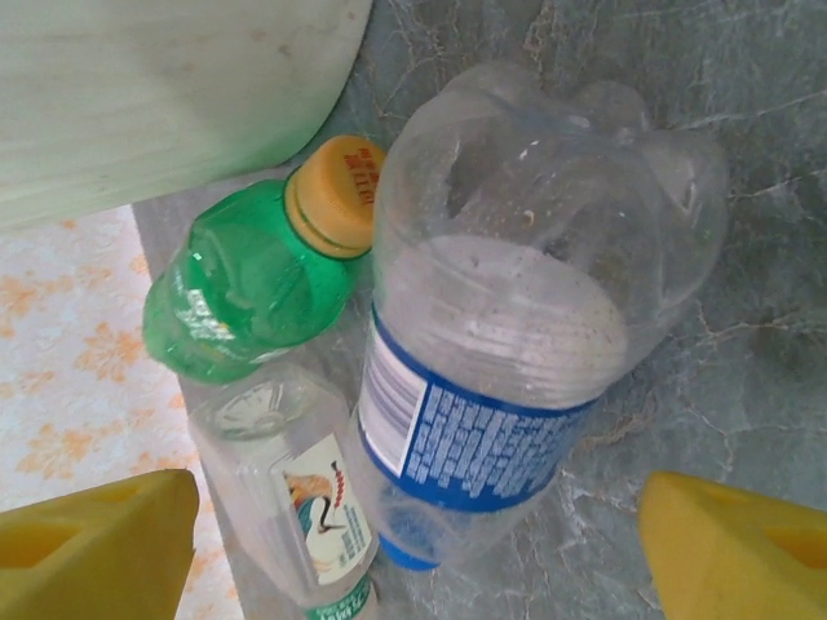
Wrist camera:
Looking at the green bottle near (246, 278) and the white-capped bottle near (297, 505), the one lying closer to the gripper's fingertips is the green bottle.
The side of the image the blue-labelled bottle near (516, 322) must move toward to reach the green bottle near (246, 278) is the left.
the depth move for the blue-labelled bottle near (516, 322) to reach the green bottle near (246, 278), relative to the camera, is farther
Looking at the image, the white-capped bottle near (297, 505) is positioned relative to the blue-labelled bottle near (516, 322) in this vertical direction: down.
